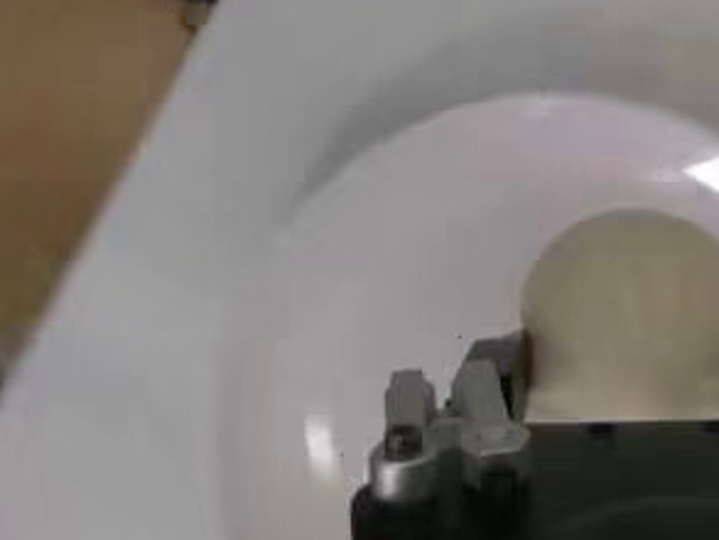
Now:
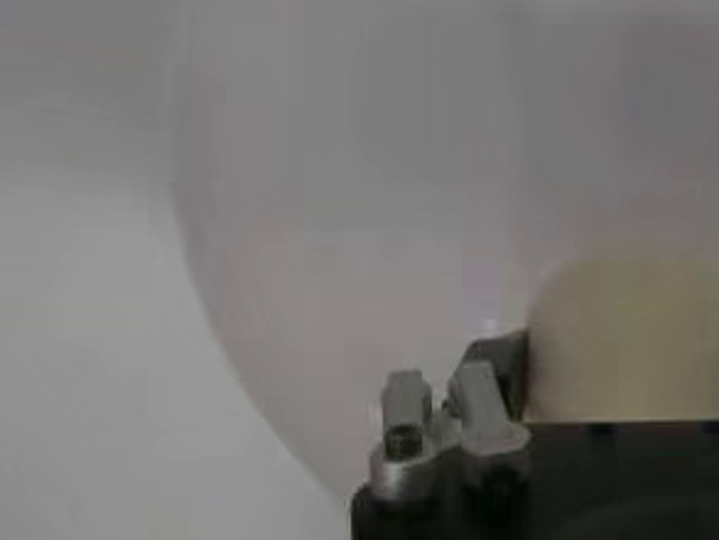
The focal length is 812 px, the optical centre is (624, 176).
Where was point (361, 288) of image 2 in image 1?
[313, 472]
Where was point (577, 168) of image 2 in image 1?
hidden
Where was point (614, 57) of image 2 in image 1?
hidden
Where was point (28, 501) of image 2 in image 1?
[34, 527]
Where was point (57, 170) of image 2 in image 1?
[138, 312]
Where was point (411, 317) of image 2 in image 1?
[338, 502]
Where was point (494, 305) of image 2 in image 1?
hidden
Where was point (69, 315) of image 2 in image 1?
[110, 413]
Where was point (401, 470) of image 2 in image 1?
on the gripper
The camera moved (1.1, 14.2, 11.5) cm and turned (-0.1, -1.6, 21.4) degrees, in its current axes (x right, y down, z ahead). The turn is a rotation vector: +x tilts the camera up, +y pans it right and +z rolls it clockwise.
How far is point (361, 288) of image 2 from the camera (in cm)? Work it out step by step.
In image 1: (313, 472)
Lens distortion: small
Corrected for the turn = (313, 472) rotated by (0.1, 1.6, -21.4) degrees = (466, 556)
Disparity in y = 556 - 288 = 268 px
Pixels from centre = 556 - 176 = 380 px
Depth = (focal length · move down - pixels from centre · move ahead) / disparity = (812 · 14.2 - 380 · 11.5) / 268 = (11530.4 - 4370) / 268 = 7160.4 / 268 = 26.7 cm
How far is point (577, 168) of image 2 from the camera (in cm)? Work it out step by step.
In image 1: hidden, so can't triangulate
Depth ≈ 27.2 cm
